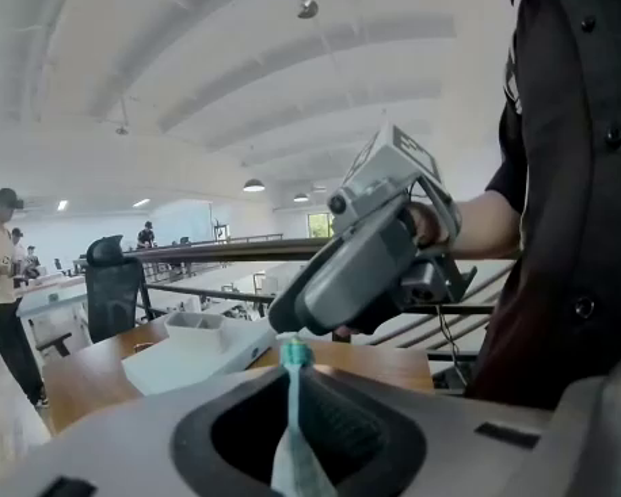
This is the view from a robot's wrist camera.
camera distance: pixel (354, 91) less than pixel (294, 126)?
Options: No | Yes
Answer: Yes
Say how far pixel (354, 91) is from pixel (247, 122).
Options: 3.28 m | 2.25 m | 4.79 m | 6.98 m
Answer: 2.25 m
What's the z-distance of pixel (247, 122) from the camera?
Options: 2.08 m | 3.90 m
Answer: 3.90 m
Where along the depth axis is pixel (312, 100), counting from the camera?
Options: 3.47 m | 1.60 m
Answer: 3.47 m
the camera and pixel (336, 109) less than 2 m apart?
Options: Yes | No
Answer: No
Please tell me the depth of pixel (175, 175) as seen from the camera.
Options: 7.77 m | 3.85 m
Answer: 3.85 m
